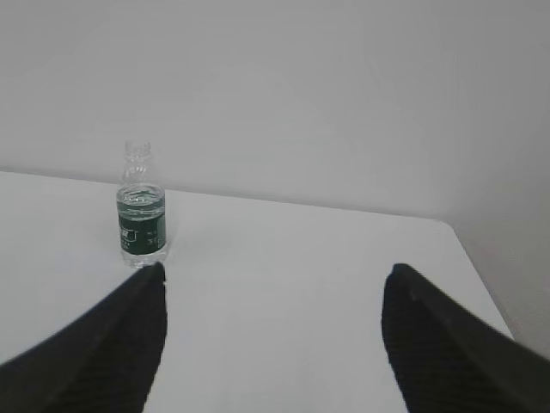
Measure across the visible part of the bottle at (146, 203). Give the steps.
Actual size ≈ 5.7 cm
Edges: (117, 205), (164, 203)
Size in the image = √((164 − 117)² + (205 − 203)²) = 47 px
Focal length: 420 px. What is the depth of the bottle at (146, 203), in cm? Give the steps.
Distance = focal length × actual size ÷ size in the image = 420 × 5.7 ÷ 47 = 50.9 cm
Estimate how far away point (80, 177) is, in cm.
79.4
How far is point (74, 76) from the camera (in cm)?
69.4
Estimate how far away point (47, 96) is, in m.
0.716
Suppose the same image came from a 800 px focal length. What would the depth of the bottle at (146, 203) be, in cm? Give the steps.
Distance = focal length × actual size ÷ size in the image = 800 × 5.7 ÷ 47 = 97.0 cm
